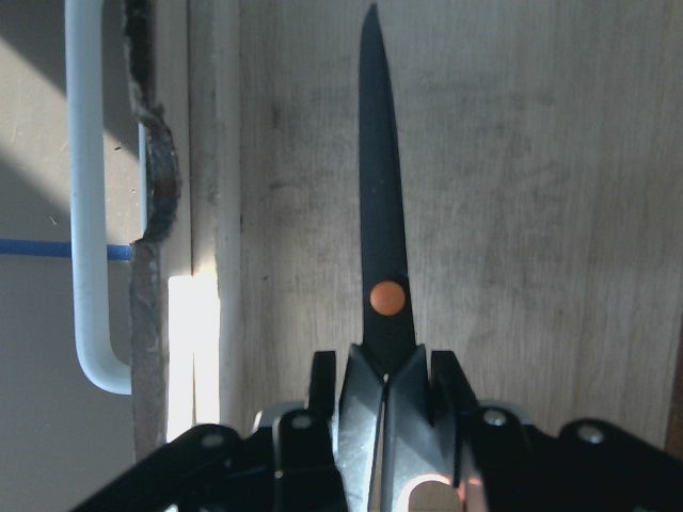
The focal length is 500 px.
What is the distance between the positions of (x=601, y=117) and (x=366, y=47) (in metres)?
0.121

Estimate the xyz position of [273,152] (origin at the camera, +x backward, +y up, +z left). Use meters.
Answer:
(-0.220, 0.045, 0.034)

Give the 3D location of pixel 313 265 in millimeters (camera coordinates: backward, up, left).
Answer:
(-225, -5, 17)

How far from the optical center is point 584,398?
9.02 inches

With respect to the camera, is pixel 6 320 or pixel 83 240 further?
pixel 6 320

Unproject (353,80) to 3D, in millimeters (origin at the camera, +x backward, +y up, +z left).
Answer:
(-216, 75, -2)

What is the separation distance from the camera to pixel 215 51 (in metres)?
0.182

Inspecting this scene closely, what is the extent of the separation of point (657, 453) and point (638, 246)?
0.480ft

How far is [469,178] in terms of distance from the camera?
0.219 meters

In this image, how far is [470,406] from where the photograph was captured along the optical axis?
0.383 feet

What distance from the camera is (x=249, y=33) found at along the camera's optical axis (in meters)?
0.215

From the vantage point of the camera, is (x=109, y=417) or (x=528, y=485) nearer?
(x=528, y=485)

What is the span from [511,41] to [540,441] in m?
0.171

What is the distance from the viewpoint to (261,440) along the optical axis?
4.27 inches

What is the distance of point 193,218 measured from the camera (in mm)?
185

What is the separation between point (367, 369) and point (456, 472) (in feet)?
0.121

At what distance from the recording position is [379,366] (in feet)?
0.472

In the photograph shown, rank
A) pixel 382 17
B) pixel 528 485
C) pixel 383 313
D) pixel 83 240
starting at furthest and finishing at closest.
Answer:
pixel 382 17 → pixel 83 240 → pixel 383 313 → pixel 528 485

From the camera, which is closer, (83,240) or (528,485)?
(528,485)

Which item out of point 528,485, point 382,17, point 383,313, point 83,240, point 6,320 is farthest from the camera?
point 6,320

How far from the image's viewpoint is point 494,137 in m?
0.217

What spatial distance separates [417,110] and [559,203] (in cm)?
7.5

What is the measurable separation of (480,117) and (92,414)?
0.312 meters
